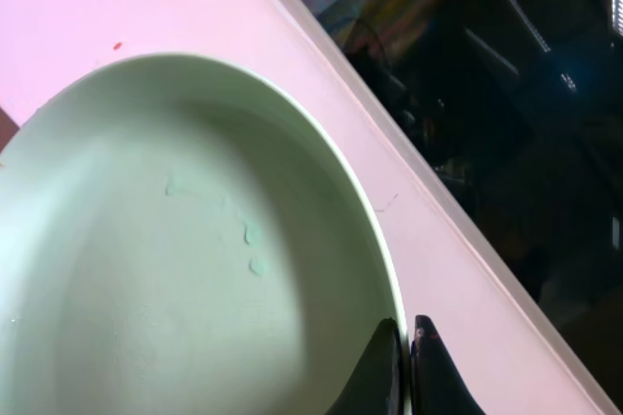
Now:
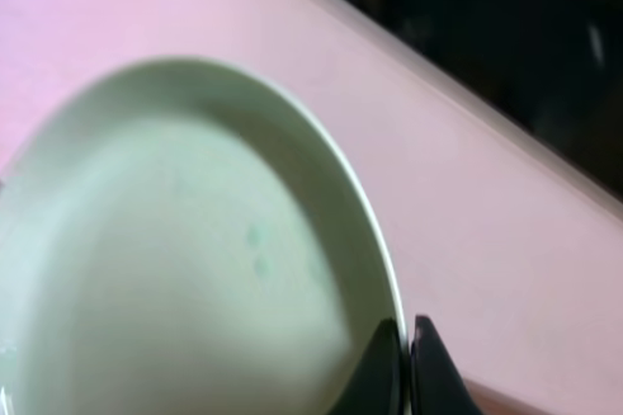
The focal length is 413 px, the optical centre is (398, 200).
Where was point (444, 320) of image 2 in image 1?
out of view
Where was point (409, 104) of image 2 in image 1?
[450, 255]
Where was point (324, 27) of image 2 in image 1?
[402, 175]
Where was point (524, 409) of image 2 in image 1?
out of view
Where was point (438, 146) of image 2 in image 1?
[463, 298]
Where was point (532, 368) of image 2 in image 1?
out of view
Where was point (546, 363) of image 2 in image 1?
out of view
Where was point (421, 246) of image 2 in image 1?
hidden
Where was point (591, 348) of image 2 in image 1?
out of view
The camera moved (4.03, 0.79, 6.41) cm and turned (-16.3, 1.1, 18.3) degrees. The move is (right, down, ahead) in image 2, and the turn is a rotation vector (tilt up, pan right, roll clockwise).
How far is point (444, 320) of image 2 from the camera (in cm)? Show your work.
Match in image 1: out of view, so can't triangulate
Depth ≈ 62.6 cm
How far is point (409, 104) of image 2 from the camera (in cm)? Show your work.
Match in image 1: (450, 255)
Lens distortion: small
With the camera's turn undone = (450, 255) rotated by (16.3, -1.1, -18.3) degrees = (438, 121)
Parallax in x = 438 - 409 = 29 px
Pixels from centre = 438 - 398 = 40 px
Depth = (focal length * move right - pixels from centre * move ahead) / parallax = (413 * 4.03 - 40 * 6.41) / 29 = (1664.39 - 256.4) / 29 = 1407.99 / 29 = 48.6 cm
